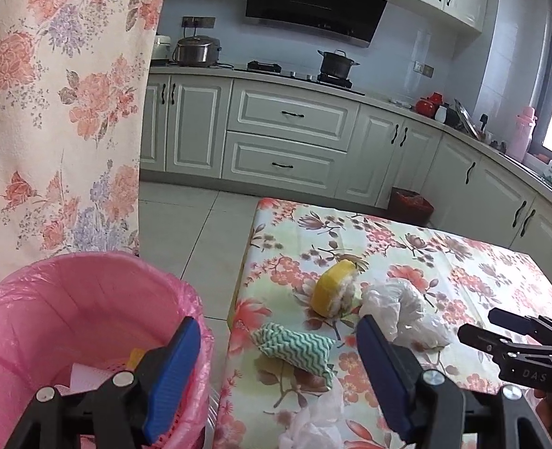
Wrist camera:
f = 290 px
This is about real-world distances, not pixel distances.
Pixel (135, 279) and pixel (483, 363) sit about 45.0 centimeters from each other.
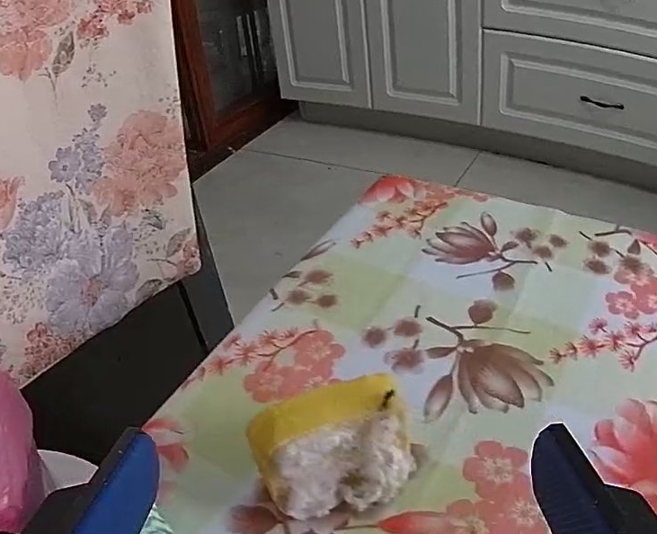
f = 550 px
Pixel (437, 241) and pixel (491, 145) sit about 142.7 centimeters from each other.
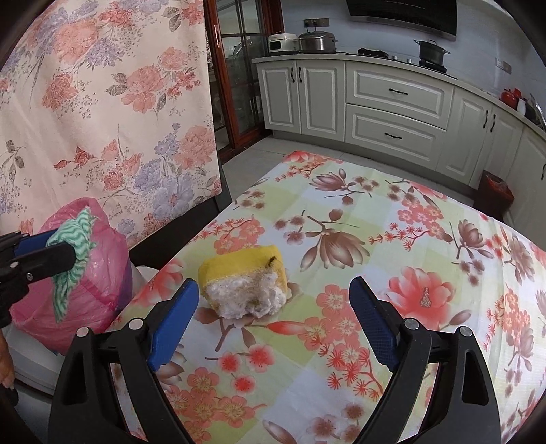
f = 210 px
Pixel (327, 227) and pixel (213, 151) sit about 45.4 centimeters from each other.
